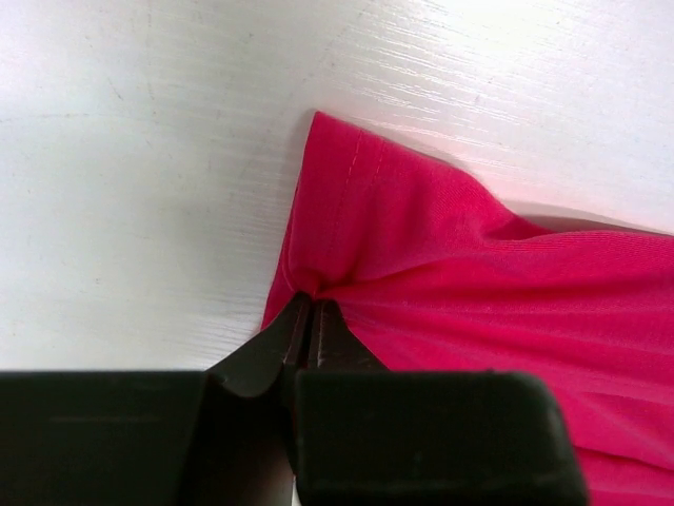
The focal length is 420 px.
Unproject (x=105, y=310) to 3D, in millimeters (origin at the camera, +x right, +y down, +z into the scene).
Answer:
(-91, 22, 167)

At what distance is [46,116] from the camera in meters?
0.12

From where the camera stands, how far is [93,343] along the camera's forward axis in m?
0.18

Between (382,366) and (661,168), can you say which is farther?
(661,168)

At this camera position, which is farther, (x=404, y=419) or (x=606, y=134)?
(x=606, y=134)

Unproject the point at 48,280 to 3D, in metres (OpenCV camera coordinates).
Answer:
(-0.107, 0.009, 0.157)

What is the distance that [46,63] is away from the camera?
0.348 feet

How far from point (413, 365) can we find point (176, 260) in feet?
0.33

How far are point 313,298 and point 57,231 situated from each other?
0.09 m

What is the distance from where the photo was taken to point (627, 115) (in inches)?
4.35

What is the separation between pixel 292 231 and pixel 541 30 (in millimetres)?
87

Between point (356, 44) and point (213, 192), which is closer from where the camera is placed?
point (356, 44)

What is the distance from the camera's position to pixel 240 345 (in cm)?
18.0

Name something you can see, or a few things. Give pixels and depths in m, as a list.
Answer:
- bunched pink cloth [474,284]: 0.142 m

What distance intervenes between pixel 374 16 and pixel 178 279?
11.0 centimetres

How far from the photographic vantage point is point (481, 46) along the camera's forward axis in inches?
3.96

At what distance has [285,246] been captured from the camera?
0.461 ft

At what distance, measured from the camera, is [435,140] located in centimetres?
11.7
